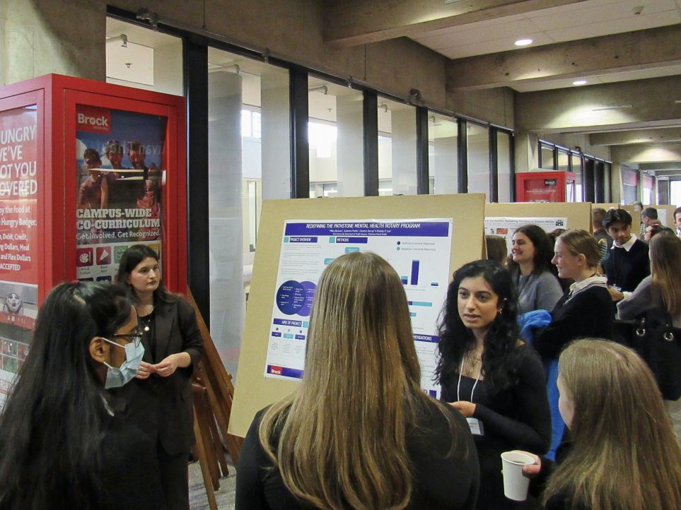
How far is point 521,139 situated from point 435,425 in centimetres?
877

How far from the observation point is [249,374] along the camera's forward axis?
2.21 meters

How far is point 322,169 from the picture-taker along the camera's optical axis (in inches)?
220

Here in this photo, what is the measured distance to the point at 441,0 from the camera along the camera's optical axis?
4.46 meters

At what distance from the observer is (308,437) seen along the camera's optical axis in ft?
3.27

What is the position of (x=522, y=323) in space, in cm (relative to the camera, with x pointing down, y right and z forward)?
(31, 82, 262)

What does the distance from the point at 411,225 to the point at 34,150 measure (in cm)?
176

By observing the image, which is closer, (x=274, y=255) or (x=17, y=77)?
(x=274, y=255)

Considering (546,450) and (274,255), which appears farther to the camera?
(274,255)

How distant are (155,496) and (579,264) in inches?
86.7

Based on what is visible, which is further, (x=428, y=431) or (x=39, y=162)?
(x=39, y=162)

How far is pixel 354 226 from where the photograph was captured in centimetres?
210

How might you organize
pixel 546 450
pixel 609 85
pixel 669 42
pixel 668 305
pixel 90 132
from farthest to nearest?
pixel 609 85 → pixel 669 42 → pixel 668 305 → pixel 90 132 → pixel 546 450

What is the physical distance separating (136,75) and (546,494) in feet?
13.9

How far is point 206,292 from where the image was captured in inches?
161

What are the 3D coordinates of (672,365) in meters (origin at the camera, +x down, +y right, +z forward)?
(0.58, 1.74, 3.04)

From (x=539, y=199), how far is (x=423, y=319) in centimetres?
719

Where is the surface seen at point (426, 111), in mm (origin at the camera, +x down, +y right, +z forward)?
(-1678, 999, 6804)

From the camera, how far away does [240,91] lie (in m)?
4.46

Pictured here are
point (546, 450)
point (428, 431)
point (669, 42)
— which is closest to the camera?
point (428, 431)

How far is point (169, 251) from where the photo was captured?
3000 millimetres

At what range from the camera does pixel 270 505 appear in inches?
40.9

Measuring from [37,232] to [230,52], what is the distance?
2.29 meters
